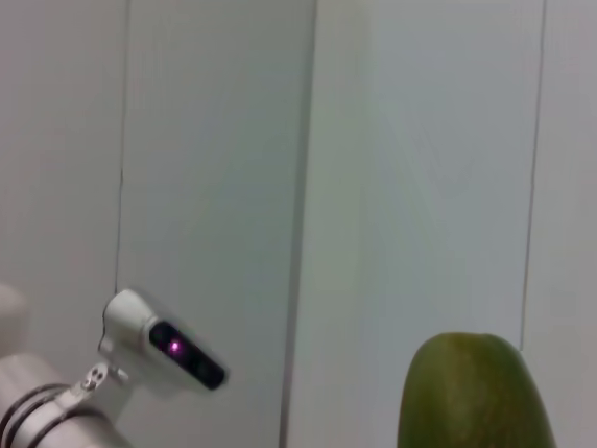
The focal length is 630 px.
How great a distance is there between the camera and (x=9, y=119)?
4.387 feet

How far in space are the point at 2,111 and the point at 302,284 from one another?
711mm

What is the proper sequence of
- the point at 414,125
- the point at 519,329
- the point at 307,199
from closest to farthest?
the point at 519,329 → the point at 414,125 → the point at 307,199

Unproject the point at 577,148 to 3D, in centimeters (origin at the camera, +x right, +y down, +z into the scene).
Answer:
(22.3, -6.0, 50.3)

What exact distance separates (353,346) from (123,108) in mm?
738

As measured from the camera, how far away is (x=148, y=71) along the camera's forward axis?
1362 mm

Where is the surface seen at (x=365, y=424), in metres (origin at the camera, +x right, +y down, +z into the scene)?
(0.096, 0.287, 0.899)

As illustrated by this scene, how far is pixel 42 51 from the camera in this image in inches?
52.64

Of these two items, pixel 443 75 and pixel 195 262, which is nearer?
pixel 443 75

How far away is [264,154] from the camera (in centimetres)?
139.4

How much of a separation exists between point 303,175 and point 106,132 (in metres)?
0.425

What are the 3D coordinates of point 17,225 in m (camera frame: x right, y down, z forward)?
(-0.585, 0.003, 1.350)

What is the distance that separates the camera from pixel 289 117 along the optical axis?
1.398 metres

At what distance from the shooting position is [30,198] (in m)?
1.350

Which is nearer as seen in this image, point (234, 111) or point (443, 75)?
point (443, 75)

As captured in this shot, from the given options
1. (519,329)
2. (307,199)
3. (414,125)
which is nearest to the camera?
(519,329)

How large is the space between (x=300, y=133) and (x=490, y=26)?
0.784 metres

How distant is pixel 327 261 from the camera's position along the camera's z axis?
1144 mm

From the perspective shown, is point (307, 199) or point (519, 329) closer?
point (519, 329)

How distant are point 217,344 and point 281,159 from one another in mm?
431

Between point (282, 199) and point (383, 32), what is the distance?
21.95 inches

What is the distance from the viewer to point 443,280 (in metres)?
0.695

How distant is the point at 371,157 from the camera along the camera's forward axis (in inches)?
36.81
